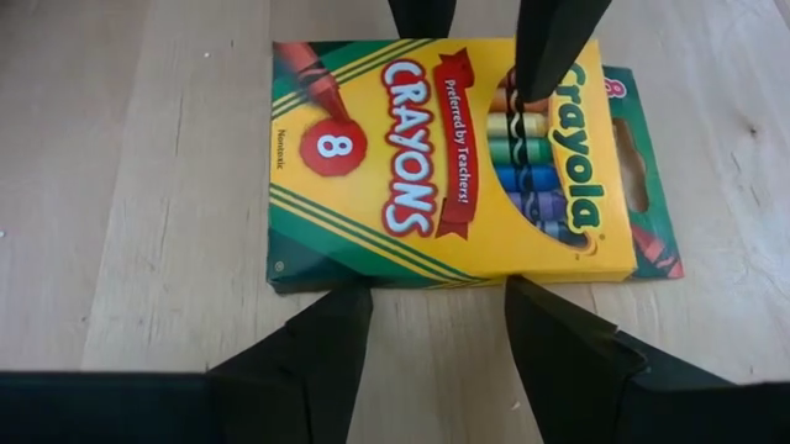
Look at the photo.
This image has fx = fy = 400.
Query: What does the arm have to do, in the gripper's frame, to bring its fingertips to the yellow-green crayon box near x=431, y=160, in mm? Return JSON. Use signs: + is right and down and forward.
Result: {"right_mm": -1, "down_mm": -35, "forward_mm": 9}
